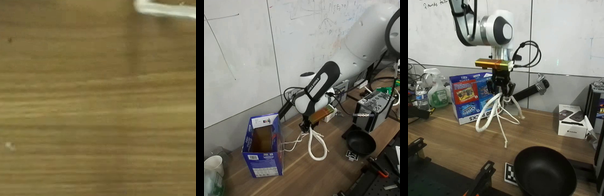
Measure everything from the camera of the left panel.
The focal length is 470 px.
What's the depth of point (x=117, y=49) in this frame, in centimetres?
about 32.4 cm
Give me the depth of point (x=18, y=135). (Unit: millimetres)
about 352 mm
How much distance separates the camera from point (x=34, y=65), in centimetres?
about 33.9 cm
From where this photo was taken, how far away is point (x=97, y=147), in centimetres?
about 34.1 cm
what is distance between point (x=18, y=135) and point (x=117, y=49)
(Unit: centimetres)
about 9.4 cm
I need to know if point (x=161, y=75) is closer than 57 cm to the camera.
yes
